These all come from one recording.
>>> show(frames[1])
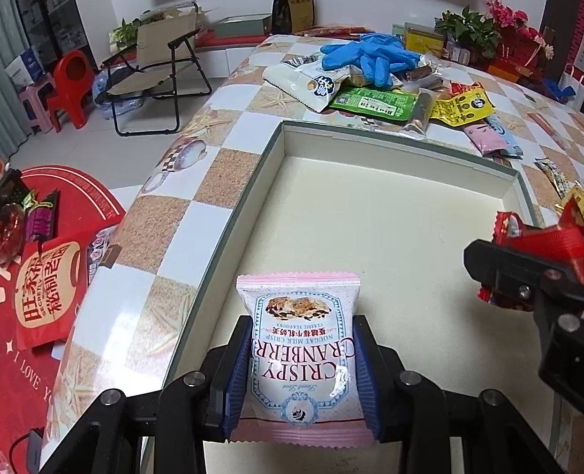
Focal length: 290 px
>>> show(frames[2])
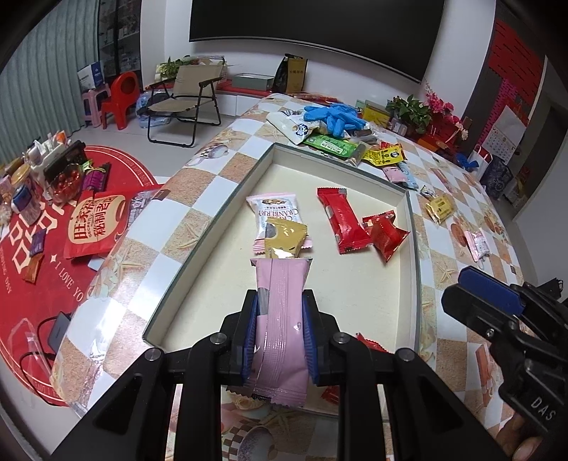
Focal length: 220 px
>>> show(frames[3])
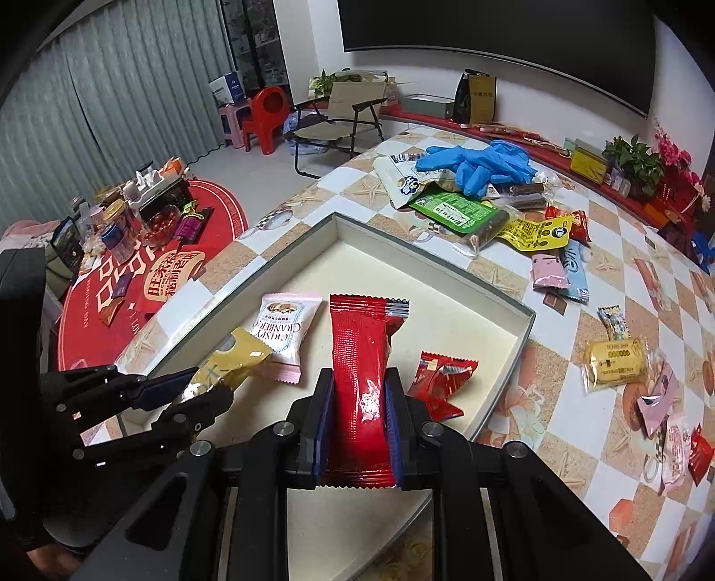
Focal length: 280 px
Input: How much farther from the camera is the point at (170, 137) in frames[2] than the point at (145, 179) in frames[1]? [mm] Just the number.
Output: 227
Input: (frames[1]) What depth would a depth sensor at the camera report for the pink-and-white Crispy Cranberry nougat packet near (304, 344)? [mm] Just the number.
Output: 101
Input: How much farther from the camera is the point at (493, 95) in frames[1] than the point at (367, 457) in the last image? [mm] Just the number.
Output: 248
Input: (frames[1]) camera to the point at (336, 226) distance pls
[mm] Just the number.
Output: 196
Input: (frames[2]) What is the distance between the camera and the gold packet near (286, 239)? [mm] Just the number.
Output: 200
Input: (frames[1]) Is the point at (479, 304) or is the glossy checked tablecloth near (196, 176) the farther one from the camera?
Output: glossy checked tablecloth near (196, 176)
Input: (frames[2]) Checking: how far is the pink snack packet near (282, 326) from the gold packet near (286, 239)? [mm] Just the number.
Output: 109
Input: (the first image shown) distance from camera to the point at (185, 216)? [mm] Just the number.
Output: 203
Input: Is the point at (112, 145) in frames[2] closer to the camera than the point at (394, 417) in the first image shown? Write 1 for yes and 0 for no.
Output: 0
